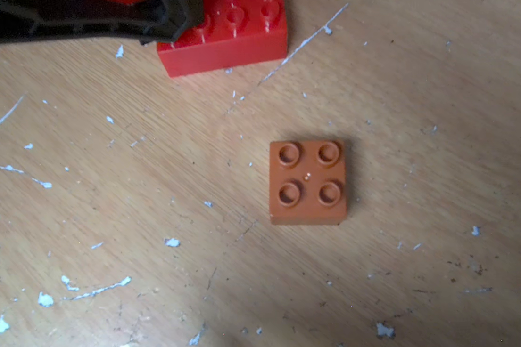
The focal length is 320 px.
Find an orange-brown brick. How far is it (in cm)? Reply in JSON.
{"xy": [306, 163], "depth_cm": 13.4}
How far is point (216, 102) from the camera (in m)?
0.166
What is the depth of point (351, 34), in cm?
16.4
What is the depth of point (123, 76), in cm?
17.6
